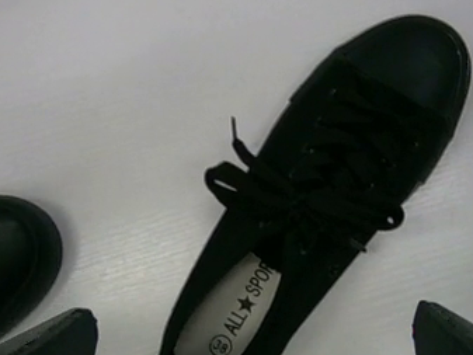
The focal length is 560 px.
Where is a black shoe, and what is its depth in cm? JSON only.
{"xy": [364, 131], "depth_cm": 28.6}
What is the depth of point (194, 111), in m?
0.348
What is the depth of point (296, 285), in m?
0.276
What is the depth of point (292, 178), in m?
0.284
